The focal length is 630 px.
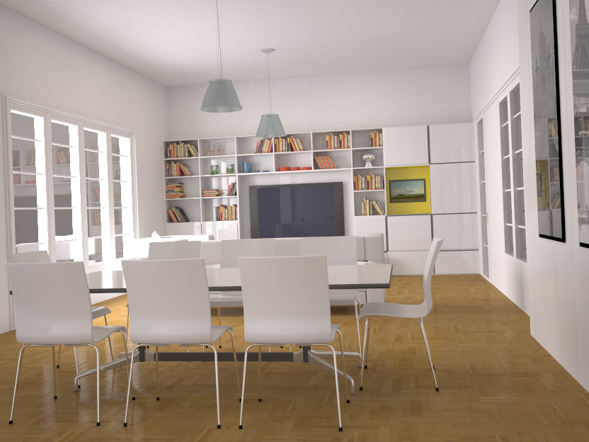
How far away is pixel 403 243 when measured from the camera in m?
10.4

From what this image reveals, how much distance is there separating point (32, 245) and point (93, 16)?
274cm

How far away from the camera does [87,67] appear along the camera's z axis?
850cm

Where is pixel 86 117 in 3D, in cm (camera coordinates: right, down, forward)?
(-279, -139, 840)

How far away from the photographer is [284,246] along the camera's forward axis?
6.89 metres

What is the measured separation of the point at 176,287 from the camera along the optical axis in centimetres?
342

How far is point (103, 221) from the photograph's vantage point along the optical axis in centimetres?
894

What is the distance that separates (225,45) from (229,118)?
2619 millimetres

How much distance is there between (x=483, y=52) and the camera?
8.79 metres

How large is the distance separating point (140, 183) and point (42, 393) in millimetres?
6199

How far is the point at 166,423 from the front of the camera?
3.54 metres

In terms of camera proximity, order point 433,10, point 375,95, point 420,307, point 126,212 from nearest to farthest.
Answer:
1. point 420,307
2. point 433,10
3. point 126,212
4. point 375,95

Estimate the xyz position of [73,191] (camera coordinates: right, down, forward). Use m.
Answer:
(-2.87, -0.38, 8.15)

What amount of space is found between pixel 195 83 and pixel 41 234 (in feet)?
15.8

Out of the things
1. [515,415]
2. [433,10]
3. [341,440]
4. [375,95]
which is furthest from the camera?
[375,95]

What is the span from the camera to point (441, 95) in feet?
34.9

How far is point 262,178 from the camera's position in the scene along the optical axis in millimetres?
11116

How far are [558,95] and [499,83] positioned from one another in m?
3.60

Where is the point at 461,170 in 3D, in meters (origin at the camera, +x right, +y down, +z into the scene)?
(2.72, -0.83, 10.24)

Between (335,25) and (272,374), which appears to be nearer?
(272,374)

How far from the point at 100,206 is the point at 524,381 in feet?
21.3

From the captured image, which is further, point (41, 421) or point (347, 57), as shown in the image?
point (347, 57)
